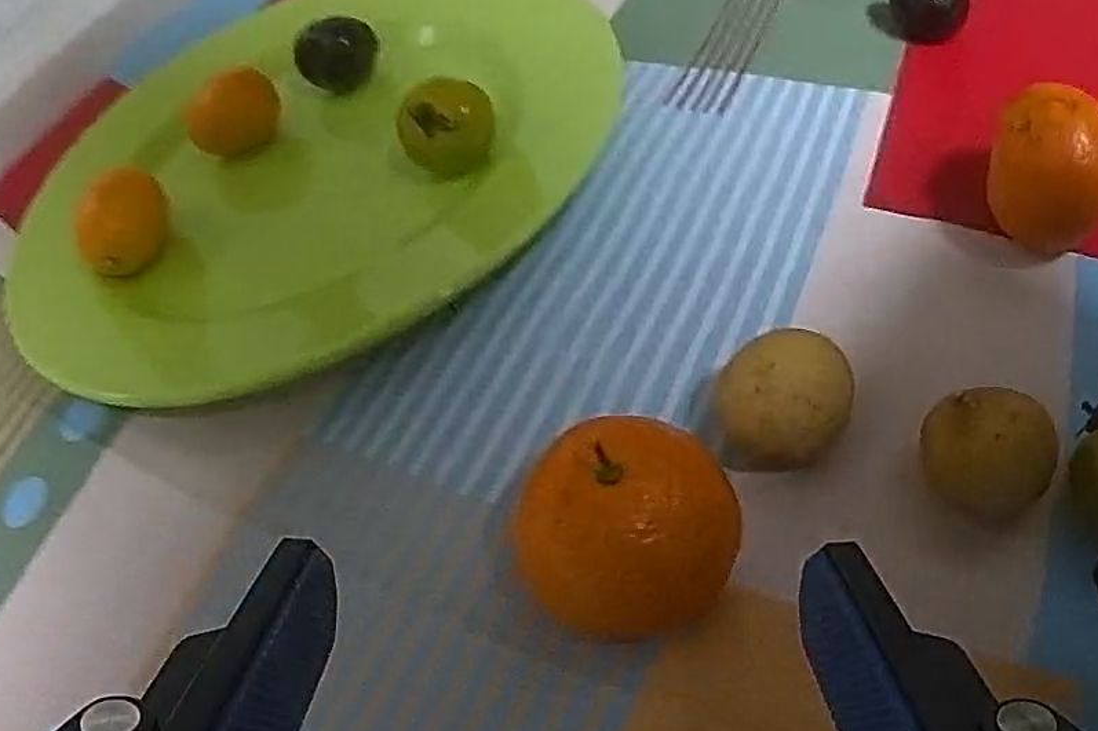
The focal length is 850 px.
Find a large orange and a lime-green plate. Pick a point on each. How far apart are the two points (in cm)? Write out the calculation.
Large orange: pixel (627, 530), depth: about 13.3 cm
Lime-green plate: pixel (305, 251), depth: about 23.8 cm
Gap across the image: about 10.3 cm
Depth gap = 23.8 - 13.3 = 10.5 cm
Distance = sqrt(gap across the image^2 + depth gap^2) = sqrt(10.3^2 + 10.5^2) = 14.7 cm
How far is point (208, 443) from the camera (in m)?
0.202
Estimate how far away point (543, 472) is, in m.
0.143
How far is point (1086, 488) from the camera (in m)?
0.134
